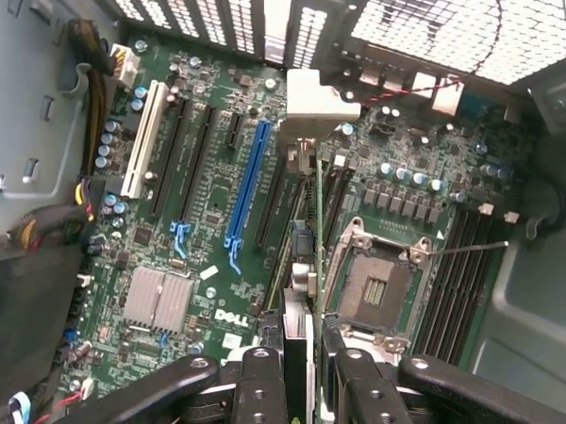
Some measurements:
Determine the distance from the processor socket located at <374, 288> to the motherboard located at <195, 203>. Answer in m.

0.152 meters.

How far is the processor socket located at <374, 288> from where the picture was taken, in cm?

28.7 centimeters.

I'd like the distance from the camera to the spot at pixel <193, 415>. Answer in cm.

9.3 centimeters.

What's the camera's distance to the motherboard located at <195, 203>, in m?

0.280 meters.

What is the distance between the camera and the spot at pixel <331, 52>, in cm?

26.2 centimeters.

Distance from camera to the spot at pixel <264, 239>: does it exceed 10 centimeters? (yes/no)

Yes.

